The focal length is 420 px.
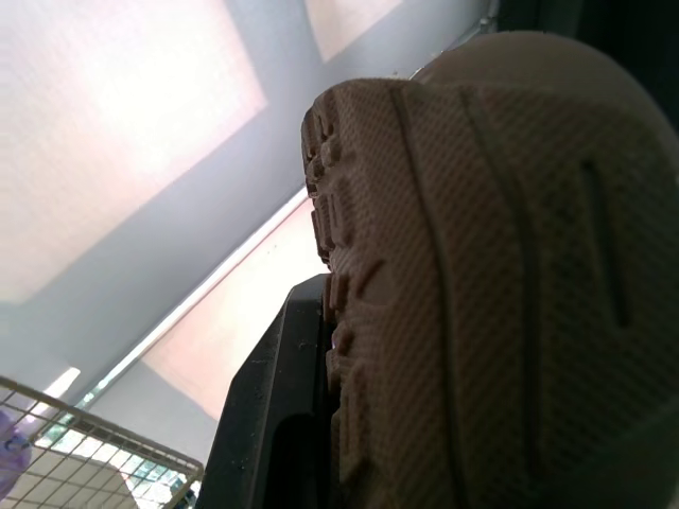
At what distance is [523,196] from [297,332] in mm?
42

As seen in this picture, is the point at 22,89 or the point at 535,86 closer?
the point at 535,86

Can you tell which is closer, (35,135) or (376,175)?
(376,175)

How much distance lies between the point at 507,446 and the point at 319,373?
0.096ft

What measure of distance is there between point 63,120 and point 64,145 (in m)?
0.043

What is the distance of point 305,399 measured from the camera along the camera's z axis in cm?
6.4

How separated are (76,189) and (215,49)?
366mm

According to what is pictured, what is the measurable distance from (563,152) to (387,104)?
2.7 cm

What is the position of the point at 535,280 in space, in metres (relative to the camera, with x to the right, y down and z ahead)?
(0.027, 0.004, 0.058)

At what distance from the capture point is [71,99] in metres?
0.665

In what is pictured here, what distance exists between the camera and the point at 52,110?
0.655m

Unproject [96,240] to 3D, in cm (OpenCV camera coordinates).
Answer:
(-48.6, -2.4, 82.5)

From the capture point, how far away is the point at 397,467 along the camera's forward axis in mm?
62

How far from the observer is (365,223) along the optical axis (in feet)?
0.221

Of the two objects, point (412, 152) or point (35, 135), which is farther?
point (35, 135)

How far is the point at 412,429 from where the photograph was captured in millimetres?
61

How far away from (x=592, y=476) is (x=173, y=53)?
0.856 metres

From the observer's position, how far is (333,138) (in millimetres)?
73

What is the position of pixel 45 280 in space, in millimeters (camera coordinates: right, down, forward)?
(-562, 54, 786)

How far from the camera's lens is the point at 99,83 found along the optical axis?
68.3 centimetres

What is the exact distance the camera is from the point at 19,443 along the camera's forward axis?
1.488 feet
